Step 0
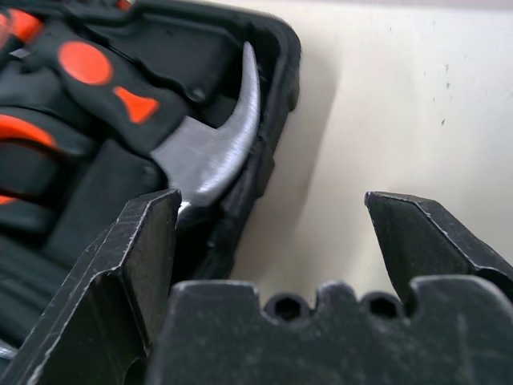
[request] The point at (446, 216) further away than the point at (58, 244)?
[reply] no
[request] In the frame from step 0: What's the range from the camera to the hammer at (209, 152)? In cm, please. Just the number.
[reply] 12.6
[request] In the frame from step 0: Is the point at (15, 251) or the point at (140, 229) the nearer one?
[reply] point at (140, 229)
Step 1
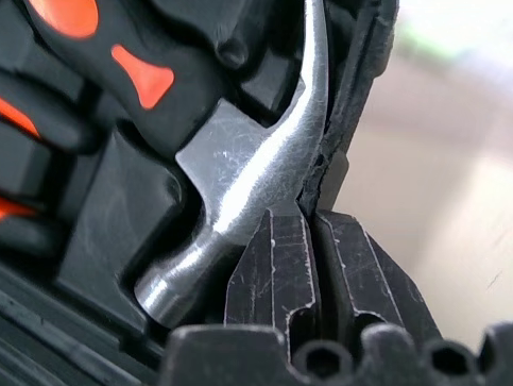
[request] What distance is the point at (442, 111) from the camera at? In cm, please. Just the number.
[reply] 22.3
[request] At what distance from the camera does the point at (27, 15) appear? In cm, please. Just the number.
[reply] 13.2
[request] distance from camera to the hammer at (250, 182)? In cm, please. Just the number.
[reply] 11.0
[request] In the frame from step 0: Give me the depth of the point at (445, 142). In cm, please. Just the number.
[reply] 12.5
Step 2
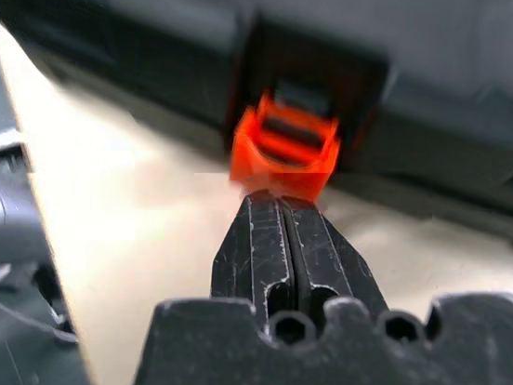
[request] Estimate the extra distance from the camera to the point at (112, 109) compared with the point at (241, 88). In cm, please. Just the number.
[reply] 4.4
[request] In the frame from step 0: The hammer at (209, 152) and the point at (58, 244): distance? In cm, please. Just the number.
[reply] 6.8
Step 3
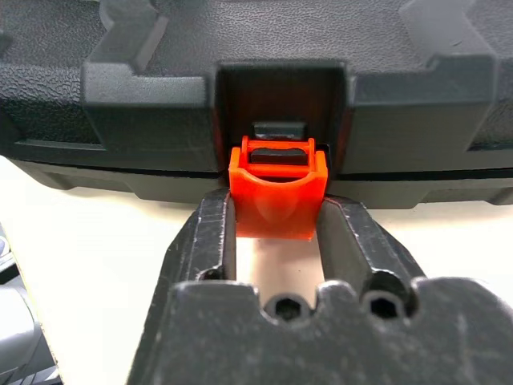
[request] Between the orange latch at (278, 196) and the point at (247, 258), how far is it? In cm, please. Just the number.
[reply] 4.3
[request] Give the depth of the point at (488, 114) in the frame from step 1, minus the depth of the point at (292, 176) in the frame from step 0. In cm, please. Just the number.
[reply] 8.7
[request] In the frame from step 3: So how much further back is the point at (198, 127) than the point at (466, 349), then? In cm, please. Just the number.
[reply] 4.1
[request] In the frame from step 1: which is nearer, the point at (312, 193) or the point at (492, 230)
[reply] point at (312, 193)
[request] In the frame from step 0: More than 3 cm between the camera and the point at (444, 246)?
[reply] yes
